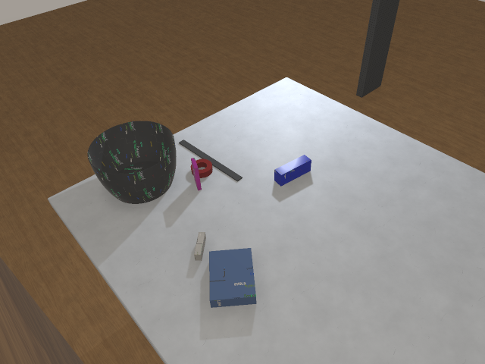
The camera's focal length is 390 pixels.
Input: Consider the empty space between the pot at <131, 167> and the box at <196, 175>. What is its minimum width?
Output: 40 mm
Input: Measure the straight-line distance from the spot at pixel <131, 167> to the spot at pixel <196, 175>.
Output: 239 mm
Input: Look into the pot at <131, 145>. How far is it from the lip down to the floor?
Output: 128 mm
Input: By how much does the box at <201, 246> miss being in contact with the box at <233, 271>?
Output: 19 mm
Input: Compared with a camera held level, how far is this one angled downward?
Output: 43 deg
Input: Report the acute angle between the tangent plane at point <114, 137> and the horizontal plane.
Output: 86 deg
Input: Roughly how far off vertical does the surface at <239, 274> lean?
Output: 90 deg
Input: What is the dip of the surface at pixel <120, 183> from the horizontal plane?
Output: 86 deg
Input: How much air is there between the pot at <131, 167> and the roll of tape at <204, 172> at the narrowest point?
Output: 45 mm
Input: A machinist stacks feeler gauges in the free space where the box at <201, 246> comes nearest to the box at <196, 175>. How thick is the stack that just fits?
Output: 165 mm
